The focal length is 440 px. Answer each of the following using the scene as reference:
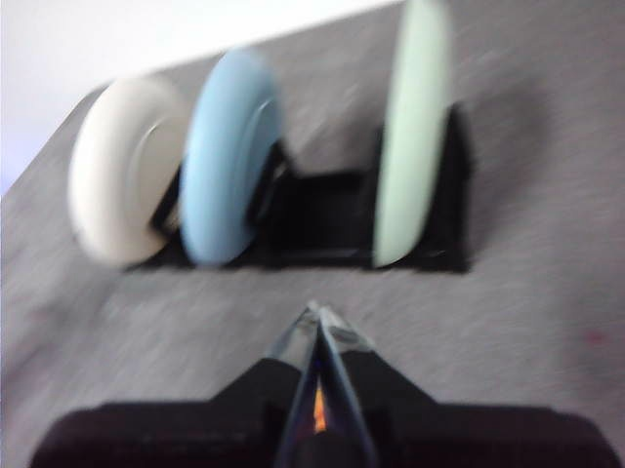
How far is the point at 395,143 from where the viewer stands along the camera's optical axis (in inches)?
9.58

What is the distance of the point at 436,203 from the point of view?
30.7 centimetres

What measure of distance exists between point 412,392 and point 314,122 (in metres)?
0.51

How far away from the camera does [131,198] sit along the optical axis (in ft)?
1.41

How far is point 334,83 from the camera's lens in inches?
23.64

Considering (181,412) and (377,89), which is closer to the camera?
(181,412)

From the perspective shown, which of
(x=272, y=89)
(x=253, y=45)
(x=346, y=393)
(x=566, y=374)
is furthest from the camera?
(x=253, y=45)

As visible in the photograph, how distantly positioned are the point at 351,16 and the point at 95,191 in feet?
1.63

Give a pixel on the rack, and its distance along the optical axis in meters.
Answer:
(322, 219), 0.447 meters

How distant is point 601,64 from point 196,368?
1.577 ft

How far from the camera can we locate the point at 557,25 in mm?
484

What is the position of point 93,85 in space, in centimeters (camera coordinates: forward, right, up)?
(99.0, -50.8, 33.0)

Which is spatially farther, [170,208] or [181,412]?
[170,208]

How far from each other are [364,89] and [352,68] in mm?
58

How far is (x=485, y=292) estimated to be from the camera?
0.34m

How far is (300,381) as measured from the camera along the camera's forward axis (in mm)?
89

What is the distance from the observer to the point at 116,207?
0.41 m

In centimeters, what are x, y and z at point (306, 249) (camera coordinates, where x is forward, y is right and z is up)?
(42.5, -1.4, -1.6)
